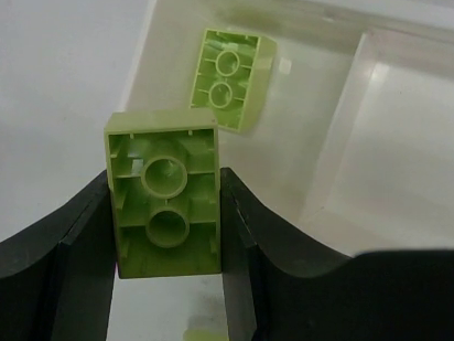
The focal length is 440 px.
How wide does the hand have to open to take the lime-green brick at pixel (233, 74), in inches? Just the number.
1.4

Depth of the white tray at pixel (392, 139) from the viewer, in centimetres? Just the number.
19.4

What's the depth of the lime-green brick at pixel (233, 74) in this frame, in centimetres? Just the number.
21.2

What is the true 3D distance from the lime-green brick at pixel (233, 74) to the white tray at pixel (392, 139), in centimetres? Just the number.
7.8

